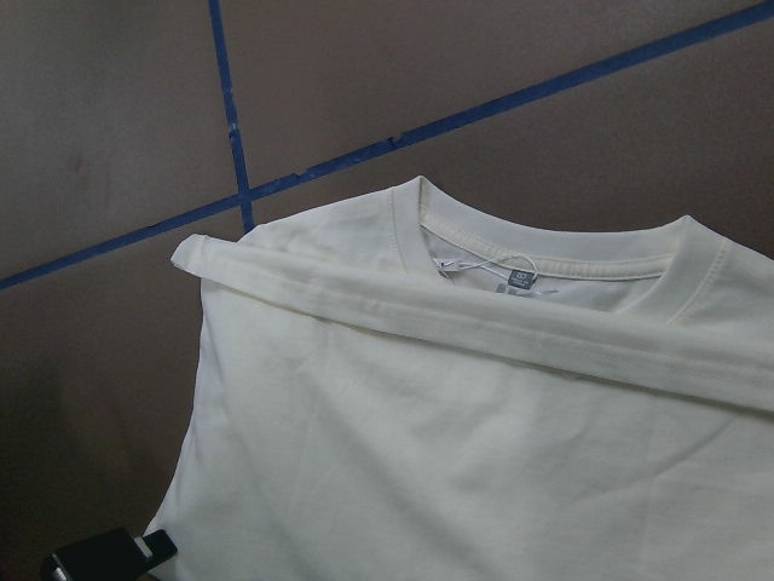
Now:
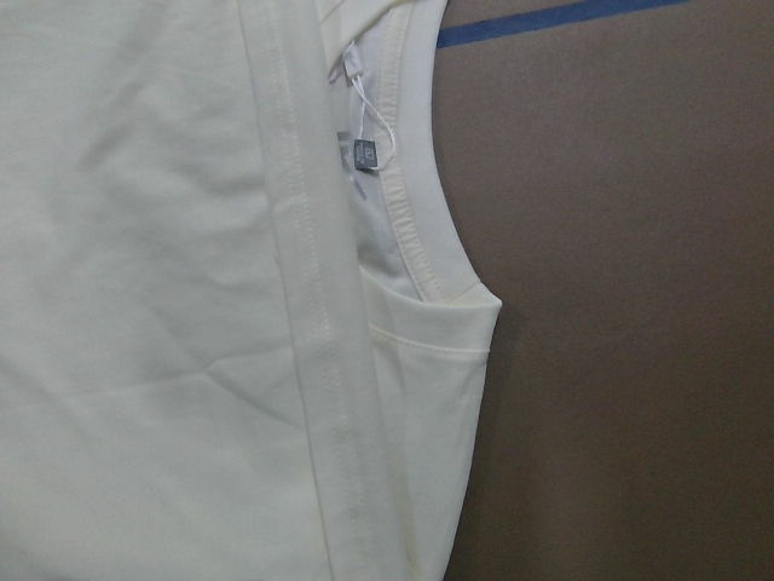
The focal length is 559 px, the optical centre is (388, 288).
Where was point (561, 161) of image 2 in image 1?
[564, 197]
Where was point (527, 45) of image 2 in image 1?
[531, 113]
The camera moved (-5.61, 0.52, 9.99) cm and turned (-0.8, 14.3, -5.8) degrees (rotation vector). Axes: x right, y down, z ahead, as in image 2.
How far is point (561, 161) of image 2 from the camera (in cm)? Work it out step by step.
Match in image 1: (564, 197)
Lens distortion: small
With the camera's turn undone = (564, 197) rotated by (0.8, -14.3, 5.8) degrees = (428, 204)
Disparity in x = 428 - 561 = -133 px
Pixels from centre = 428 - 388 = 40 px
Depth = (focal length × move right - pixels from centre × move ahead) / disparity = (559 × (-5.61) - 40 × 9.99) / (-133) = (-3135.99 - 399.6) / (-133) = -3535.59 / (-133) = 26.6 cm
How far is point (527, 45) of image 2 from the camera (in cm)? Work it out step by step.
Match in image 1: (531, 113)
Lens distortion: small
With the camera's turn undone = (531, 113) rotated by (0.8, -14.3, 5.8) degrees = (406, 119)
Disparity in x = 406 - 527 = -121 px
Pixels from centre = 406 - 388 = 18 px
Depth = (focal length × move right - pixels from centre × move ahead) / disparity = (559 × (-5.61) - 18 × 9.99) / (-121) = (-3135.99 - 179.82) / (-121) = -3315.81 / (-121) = 27.4 cm
